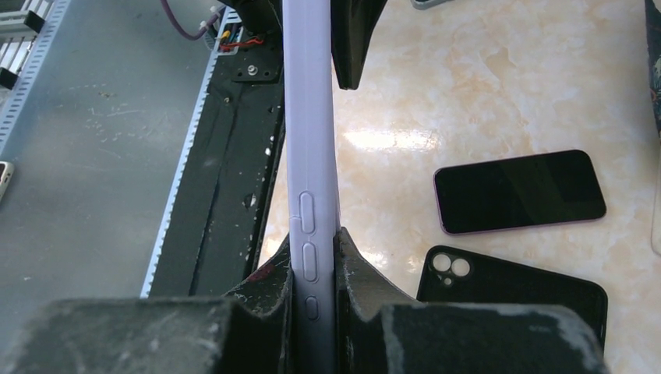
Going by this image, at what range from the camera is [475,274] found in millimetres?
317

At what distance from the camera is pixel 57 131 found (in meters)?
0.52

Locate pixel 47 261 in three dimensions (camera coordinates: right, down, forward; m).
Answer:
(-0.378, 0.096, 0.445)

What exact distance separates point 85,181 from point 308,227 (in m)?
0.51

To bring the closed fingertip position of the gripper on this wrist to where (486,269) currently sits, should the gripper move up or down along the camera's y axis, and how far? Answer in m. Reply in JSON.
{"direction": "down", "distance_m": 0.055}

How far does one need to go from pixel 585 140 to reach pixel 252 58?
40.6 cm

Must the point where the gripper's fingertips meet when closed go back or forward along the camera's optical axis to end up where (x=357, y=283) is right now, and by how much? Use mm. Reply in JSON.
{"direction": "back", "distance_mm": 63}

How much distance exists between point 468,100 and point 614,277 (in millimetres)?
217

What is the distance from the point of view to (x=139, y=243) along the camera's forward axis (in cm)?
41.9

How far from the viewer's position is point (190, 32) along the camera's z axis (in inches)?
20.38

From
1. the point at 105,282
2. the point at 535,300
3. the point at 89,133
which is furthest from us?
the point at 89,133

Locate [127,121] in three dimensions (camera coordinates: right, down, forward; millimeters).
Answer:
(-297, -98, 488)

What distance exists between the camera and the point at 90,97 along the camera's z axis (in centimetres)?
52.5

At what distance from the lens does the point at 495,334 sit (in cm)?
3.3

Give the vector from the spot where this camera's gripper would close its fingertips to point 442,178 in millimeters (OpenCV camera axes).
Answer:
(120, -32, 200)

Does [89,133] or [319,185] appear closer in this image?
[319,185]

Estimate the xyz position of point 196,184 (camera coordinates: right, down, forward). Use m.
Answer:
(-0.170, -0.006, 0.425)

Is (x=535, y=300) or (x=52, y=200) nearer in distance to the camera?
(x=535, y=300)

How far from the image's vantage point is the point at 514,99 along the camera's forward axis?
363 mm

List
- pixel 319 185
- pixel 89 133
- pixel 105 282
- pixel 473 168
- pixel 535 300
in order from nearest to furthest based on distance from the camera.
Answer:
pixel 319 185 < pixel 535 300 < pixel 473 168 < pixel 105 282 < pixel 89 133

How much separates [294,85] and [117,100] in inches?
21.18

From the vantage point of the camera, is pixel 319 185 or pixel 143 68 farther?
pixel 143 68

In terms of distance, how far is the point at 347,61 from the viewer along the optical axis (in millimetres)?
150

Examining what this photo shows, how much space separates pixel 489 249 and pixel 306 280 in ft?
0.93

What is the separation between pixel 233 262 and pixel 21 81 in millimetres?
543

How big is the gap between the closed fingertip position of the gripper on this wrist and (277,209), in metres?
0.25

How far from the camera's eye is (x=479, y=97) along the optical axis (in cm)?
37.4
